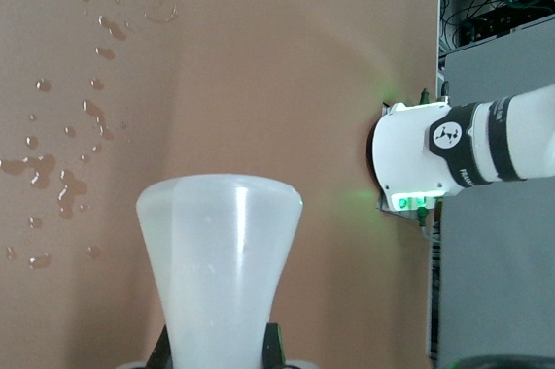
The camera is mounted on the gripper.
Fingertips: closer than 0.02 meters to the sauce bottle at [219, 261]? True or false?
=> false
